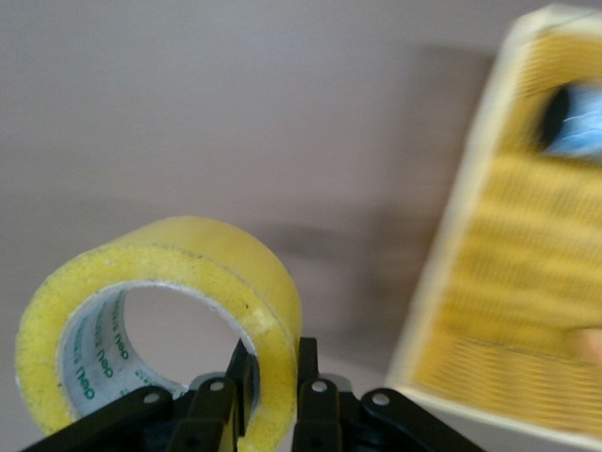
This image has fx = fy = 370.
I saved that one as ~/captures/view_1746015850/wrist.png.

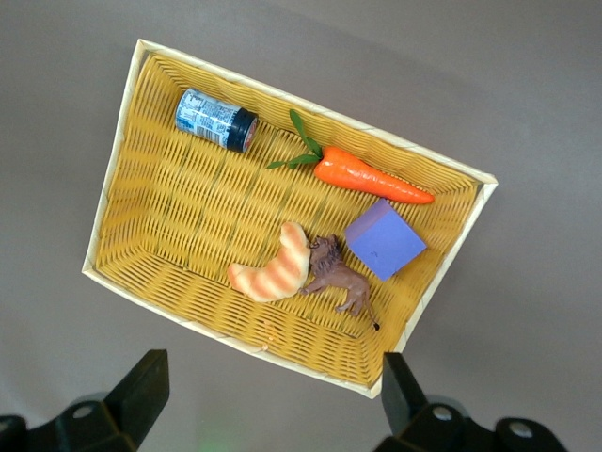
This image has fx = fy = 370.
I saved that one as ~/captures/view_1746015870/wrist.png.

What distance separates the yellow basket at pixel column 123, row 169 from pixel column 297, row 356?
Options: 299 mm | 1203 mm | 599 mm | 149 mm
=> 299 mm
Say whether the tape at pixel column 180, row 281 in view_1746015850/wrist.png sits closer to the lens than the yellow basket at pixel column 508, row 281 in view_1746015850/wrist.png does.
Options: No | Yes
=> Yes
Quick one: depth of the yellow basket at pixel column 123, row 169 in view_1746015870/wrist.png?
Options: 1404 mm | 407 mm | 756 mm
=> 407 mm
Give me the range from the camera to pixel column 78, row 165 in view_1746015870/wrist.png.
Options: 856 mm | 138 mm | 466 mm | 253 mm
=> 466 mm
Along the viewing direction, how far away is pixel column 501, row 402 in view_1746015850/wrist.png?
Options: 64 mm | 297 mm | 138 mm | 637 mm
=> 297 mm
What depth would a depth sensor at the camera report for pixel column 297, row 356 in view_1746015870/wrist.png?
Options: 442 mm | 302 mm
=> 442 mm
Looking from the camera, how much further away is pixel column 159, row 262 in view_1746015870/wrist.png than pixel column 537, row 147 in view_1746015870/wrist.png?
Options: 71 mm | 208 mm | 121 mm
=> 71 mm
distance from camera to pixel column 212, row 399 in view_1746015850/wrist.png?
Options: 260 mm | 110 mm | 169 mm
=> 110 mm
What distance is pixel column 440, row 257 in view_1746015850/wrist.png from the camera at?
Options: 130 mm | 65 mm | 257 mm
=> 257 mm
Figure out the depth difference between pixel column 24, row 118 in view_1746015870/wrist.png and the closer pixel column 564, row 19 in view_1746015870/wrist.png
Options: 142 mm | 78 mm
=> 78 mm
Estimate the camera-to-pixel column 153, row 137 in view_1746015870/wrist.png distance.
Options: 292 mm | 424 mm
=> 424 mm
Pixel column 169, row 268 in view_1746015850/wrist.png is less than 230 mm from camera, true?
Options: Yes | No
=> Yes
